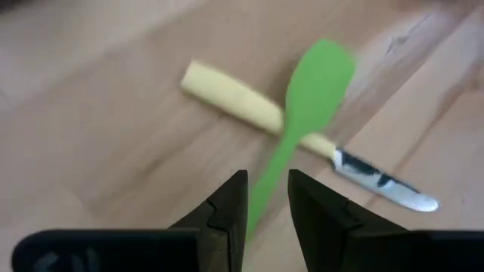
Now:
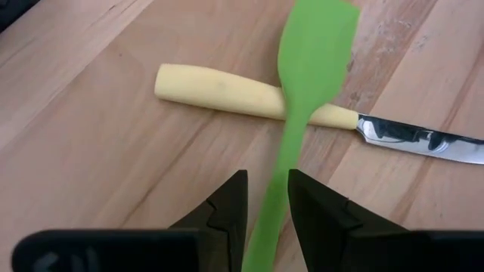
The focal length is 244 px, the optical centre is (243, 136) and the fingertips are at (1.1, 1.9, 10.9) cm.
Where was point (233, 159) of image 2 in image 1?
[228, 159]
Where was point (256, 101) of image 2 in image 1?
[263, 114]
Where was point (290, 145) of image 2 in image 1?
[280, 158]
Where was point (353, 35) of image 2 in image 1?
[349, 85]
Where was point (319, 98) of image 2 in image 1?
[312, 125]
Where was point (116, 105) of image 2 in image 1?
[144, 86]
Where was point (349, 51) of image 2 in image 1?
[343, 94]
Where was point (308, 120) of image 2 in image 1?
[298, 141]
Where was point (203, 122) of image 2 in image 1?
[210, 121]
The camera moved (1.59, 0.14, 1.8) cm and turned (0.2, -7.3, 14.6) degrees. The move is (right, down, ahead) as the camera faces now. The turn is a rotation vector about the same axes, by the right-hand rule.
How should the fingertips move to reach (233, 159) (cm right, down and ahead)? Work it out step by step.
Match in image 1: (228, 159)
Lens distortion: small
With the camera's turn undone = (228, 159) rotated by (-0.2, 7.3, -14.6) degrees = (265, 159)
Disparity in x = 265 − 233 = 32 px
Pixels from centre = 265 − 243 = 22 px
Depth = (focal length × move right − pixels from centre × move ahead) / disparity = (244 × 1.59 − 22 × 1.8) / 32 = (387.96 − 39.6) / 32 = 348.36 / 32 = 10.9 cm
Right of the camera = (x − centre x) × depth / focal length = (233 − 243) × 10.9 / 244 = -0.4 cm
Down from the camera = (y − centre y) × depth / focal length = (159 − 136) × 10.9 / 244 = 1.0 cm
Offset = (right, down, depth) − fingertips = (-0.4, 1.0, 10.9) − (1.1, 1.9, 10.9) = (-1.5, -0.9, 0.0) cm
Is that point where the fingertips would close? yes
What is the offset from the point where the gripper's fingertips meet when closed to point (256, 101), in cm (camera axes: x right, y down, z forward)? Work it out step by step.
Match in image 1: (263, 114)
Lens distortion: small
With the camera's turn undone = (263, 114) rotated by (-0.2, 7.3, -14.6) degrees = (288, 106)
Disparity in x = 288 − 256 = 32 px
Pixels from centre = 288 − 243 = 45 px
Depth = (focal length × move right − pixels from centre × move ahead) / disparity = (244 × 1.59 − 45 × 1.8) / 32 = (387.96 − 81) / 32 = 306.96 / 32 = 9.6 cm
Right of the camera = (x − centre x) × depth / focal length = (256 − 243) × 9.6 / 244 = 0.5 cm
Down from the camera = (y − centre y) × depth / focal length = (101 − 136) × 9.6 / 244 = -1.4 cm
Offset = (right, down, depth) − fingertips = (0.5, -1.4, 9.6) − (1.1, 1.9, 10.9) = (-0.6, -3.3, -1.3) cm
Is that point where the fingertips would close? no
